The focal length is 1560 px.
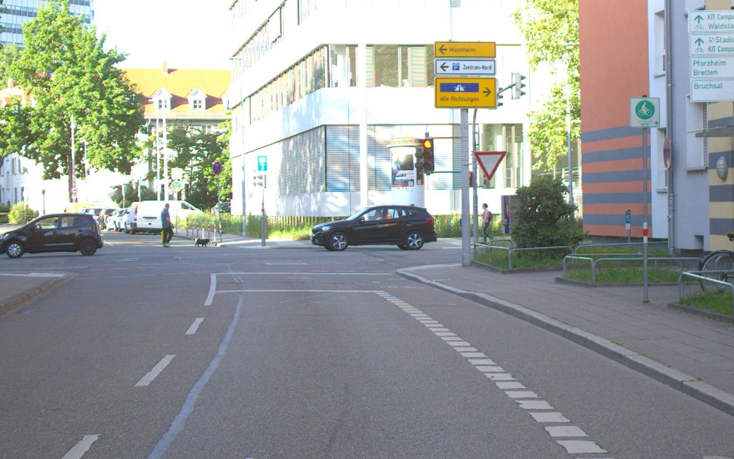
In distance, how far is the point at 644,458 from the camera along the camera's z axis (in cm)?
929

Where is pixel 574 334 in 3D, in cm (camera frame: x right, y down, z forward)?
(248, 125, 1866)

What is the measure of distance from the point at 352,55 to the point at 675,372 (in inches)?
2399

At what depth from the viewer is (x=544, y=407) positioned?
11698 mm

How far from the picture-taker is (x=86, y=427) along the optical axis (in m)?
10.9

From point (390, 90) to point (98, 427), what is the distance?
62899 millimetres

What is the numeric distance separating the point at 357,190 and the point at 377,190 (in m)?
3.91

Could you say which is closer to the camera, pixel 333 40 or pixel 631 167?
pixel 631 167

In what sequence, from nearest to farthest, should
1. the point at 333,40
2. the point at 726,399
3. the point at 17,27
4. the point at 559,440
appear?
the point at 559,440, the point at 726,399, the point at 17,27, the point at 333,40

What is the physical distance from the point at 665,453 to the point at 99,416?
14.0 ft

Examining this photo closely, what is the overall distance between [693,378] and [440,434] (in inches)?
148

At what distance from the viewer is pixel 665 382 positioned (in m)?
13.7

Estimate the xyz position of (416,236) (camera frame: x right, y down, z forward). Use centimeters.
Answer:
(174, 25, 5486)

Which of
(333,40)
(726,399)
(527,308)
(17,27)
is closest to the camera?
(726,399)

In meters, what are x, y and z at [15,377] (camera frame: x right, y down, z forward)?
(-3.34, 1.40, 14.91)

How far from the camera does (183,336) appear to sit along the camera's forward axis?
1898 cm

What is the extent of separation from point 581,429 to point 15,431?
3.91m

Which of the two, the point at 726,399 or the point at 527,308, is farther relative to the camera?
the point at 527,308

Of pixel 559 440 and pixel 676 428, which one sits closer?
pixel 559 440

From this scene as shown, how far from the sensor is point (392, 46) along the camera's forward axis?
2905 inches

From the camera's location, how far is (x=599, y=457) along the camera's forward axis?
30.9 feet

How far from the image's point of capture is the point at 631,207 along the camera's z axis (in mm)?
40706

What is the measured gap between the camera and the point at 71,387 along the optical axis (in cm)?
1370
